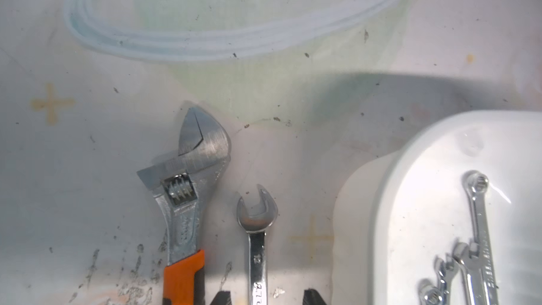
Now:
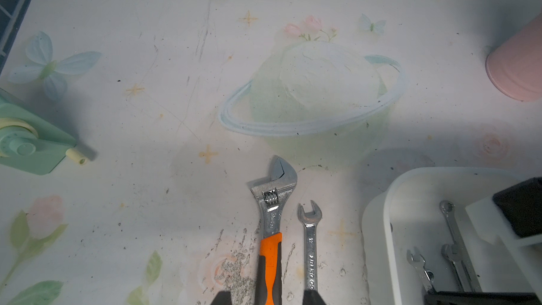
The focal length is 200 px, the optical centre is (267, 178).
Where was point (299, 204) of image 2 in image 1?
[237, 194]
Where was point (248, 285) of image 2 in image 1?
out of view
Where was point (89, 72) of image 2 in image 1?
out of view
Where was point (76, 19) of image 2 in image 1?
out of view
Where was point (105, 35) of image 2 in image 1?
out of view
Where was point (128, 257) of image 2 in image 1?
out of view
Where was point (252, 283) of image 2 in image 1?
out of view
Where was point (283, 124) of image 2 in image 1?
[205, 36]
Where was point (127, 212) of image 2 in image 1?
out of view
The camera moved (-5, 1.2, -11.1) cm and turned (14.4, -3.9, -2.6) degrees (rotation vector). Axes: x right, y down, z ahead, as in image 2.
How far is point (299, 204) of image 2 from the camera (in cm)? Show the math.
Match in image 1: (237, 194)
Lens distortion: small
Without the rotation = (237, 194) rotated by (-14.4, 3.9, 2.6) degrees = (248, 245)
Shift in x = 248 - 299 = -51 px
Pixels from centre = 248 - 267 = -19 px
Depth = (focal length * move right - pixels from centre * move ahead) / shift = (200 * (-5) - (-19) * (-11.1)) / (-51) = (-1000 - 210.9) / (-51) = -1210.9 / (-51) = 23.7 cm
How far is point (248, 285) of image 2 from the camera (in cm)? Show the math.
Match in image 1: out of view, so can't triangulate
Estimated depth ≈ 21.6 cm
